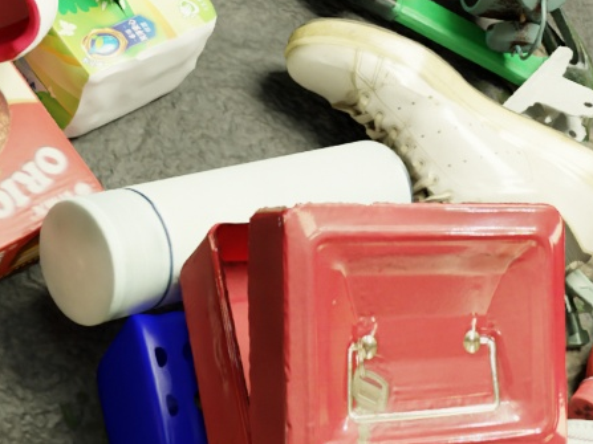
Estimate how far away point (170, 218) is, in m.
0.642
